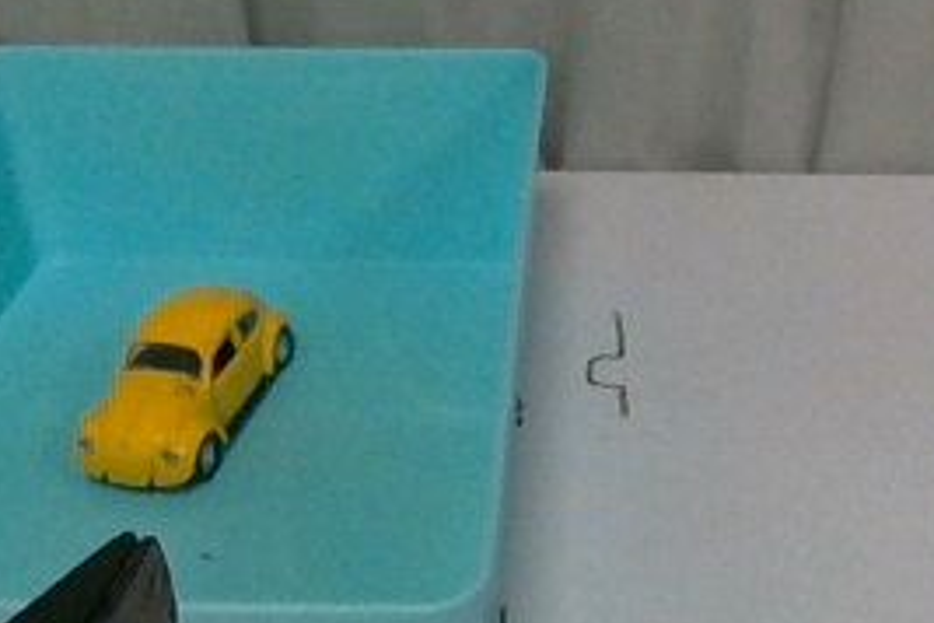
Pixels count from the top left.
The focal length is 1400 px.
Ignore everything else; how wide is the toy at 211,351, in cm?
~5 centimetres
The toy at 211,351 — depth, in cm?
~49 centimetres
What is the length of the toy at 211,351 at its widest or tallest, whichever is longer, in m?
~0.08 metres
